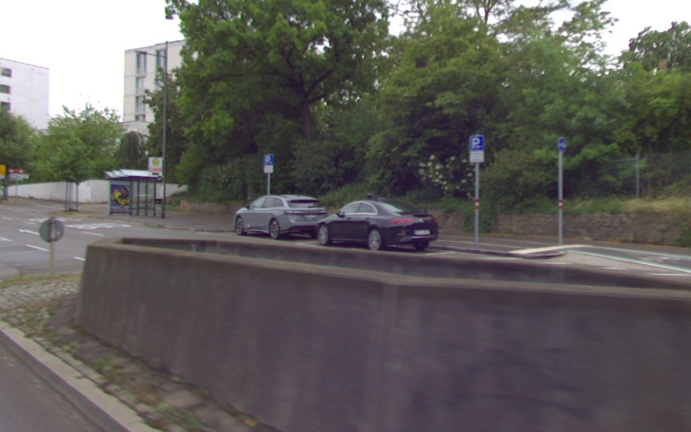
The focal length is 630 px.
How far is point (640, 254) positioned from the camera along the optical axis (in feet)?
49.9

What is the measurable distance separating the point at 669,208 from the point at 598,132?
4049 millimetres

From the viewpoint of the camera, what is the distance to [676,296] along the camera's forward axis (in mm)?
9518

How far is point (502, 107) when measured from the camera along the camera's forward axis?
2553 centimetres

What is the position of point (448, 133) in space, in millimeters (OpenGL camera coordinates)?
(4425, 3404, -26501)

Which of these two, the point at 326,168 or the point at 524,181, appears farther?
the point at 326,168

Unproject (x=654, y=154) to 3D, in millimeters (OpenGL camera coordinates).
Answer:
(11039, 2129, -21472)

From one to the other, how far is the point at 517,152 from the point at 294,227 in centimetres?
846

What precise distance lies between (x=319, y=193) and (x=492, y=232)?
13046 mm

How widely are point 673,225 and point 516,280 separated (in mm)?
7715

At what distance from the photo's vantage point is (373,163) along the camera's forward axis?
1155 inches

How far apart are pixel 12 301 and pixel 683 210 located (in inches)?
621

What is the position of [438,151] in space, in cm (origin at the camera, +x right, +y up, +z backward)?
(406, 273, -2703)

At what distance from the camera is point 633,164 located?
788 inches

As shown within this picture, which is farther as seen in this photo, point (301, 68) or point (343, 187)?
point (301, 68)

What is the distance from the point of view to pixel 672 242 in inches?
655

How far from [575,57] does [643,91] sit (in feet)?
12.8

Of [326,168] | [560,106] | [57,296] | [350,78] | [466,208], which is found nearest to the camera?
[57,296]

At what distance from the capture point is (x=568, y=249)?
17246 millimetres

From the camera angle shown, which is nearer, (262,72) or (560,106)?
(560,106)

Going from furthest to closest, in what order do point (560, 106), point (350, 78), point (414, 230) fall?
point (350, 78), point (560, 106), point (414, 230)

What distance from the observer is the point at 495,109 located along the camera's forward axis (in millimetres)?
26587

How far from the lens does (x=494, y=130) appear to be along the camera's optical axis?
25396 mm
